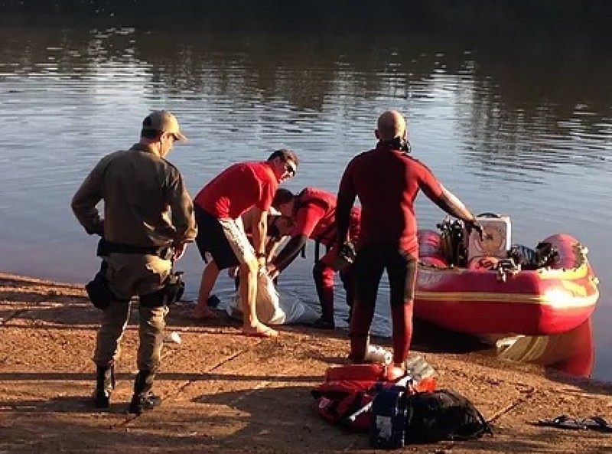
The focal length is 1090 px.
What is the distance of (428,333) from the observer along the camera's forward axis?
10.2 meters

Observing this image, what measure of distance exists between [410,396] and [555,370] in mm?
3540

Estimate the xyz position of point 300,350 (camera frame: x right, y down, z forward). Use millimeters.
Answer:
(-43, 930, 8211)

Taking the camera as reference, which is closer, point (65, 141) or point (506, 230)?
point (506, 230)

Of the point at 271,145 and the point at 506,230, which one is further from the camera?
the point at 271,145

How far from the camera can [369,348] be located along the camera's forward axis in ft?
25.6

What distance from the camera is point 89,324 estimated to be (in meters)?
8.60

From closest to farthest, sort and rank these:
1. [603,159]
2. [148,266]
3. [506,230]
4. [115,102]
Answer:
[148,266]
[506,230]
[603,159]
[115,102]

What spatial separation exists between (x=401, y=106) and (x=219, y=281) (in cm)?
1327

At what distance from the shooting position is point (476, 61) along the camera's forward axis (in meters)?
33.6

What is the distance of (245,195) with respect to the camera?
8281mm

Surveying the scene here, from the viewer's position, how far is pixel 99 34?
3969 centimetres

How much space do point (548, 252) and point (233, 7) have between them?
152 feet

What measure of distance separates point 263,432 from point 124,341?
2113 mm

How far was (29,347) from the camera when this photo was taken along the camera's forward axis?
7.86 meters

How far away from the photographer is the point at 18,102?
915 inches

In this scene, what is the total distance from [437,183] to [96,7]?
50.8 metres

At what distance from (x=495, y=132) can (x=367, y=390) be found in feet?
49.6

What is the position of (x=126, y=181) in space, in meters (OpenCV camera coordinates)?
(-1.00, -0.25, 6.04)

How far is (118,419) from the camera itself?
633 cm

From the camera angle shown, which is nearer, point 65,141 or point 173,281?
point 173,281

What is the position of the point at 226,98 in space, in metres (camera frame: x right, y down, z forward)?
(-1.80, -2.90, 24.55)

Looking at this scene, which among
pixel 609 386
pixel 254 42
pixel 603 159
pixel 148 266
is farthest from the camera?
pixel 254 42
